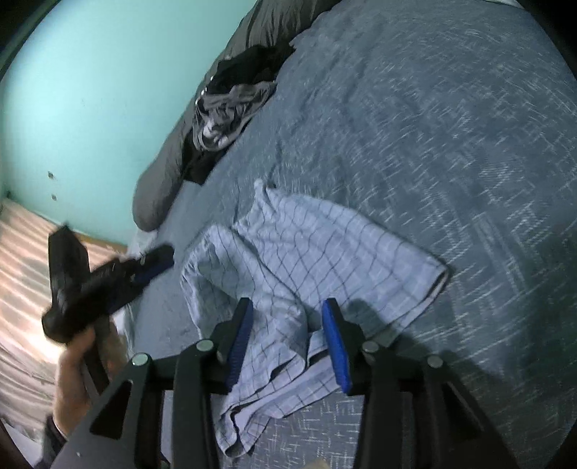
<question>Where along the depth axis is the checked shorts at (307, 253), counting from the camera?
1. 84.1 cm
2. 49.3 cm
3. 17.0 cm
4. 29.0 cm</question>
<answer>3. 17.0 cm</answer>
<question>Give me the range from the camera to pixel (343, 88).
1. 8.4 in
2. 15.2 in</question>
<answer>1. 8.4 in</answer>
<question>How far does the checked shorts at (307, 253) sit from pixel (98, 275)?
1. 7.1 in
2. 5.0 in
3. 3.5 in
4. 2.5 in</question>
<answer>1. 7.1 in</answer>
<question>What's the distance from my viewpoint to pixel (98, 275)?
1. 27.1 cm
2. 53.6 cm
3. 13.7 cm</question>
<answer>3. 13.7 cm</answer>
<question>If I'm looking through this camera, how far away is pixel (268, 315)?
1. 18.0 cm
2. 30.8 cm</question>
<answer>1. 18.0 cm</answer>
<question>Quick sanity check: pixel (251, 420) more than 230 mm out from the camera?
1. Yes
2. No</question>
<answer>2. No</answer>
